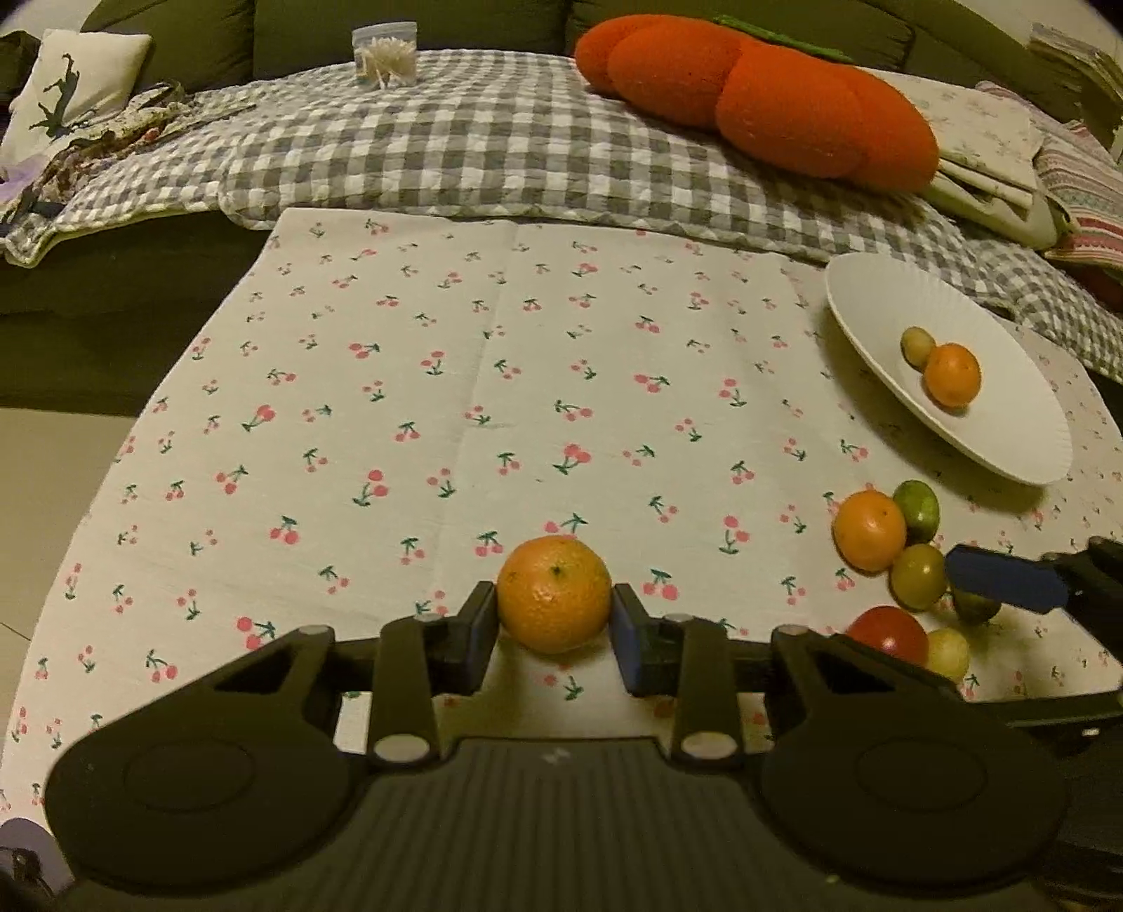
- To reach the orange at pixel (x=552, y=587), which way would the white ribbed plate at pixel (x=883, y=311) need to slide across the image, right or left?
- Left
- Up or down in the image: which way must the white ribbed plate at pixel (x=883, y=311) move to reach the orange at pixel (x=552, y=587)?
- Down
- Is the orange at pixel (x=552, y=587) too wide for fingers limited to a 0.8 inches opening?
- Yes
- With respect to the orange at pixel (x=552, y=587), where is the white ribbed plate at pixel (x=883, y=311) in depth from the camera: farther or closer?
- Farther
